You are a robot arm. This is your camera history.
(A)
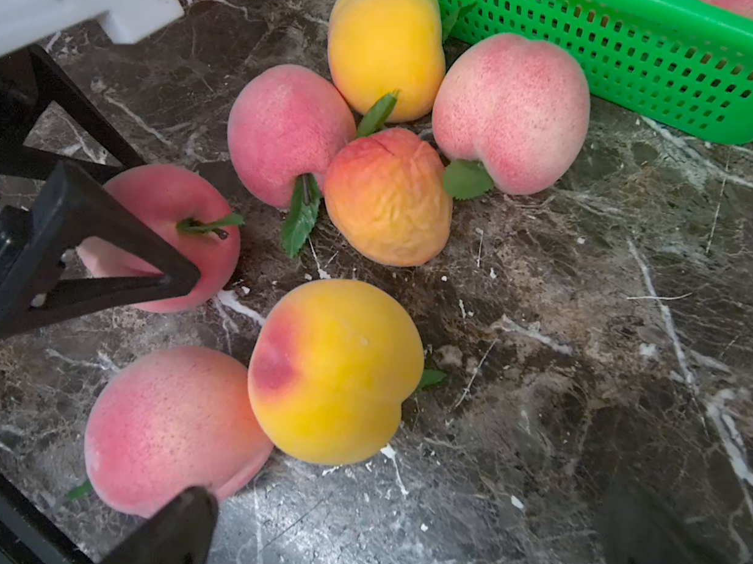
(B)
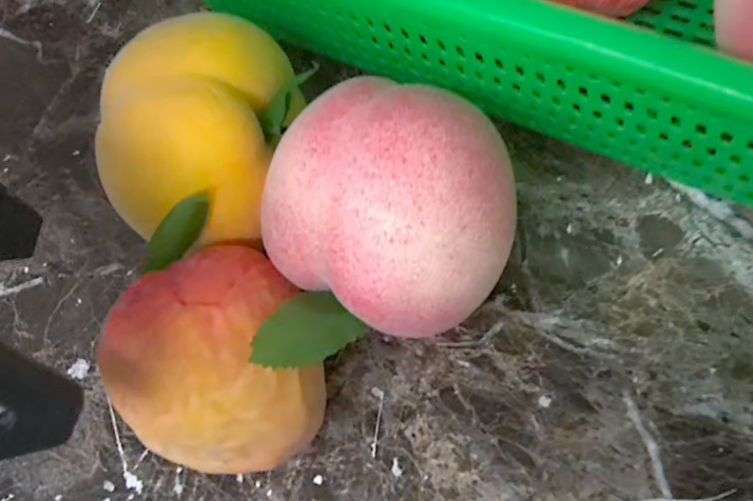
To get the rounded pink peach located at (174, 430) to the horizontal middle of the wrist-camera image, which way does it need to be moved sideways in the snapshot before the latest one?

Right

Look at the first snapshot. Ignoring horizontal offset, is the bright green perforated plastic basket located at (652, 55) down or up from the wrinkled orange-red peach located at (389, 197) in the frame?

Up

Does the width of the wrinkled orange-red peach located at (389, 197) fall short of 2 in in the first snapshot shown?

No

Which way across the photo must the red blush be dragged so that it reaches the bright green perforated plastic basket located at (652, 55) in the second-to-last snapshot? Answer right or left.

Right

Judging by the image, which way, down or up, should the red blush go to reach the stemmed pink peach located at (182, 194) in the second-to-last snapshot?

Up

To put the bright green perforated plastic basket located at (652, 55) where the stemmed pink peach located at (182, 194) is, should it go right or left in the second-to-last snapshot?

Left

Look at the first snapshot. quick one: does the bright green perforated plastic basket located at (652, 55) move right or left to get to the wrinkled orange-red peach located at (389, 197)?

Left

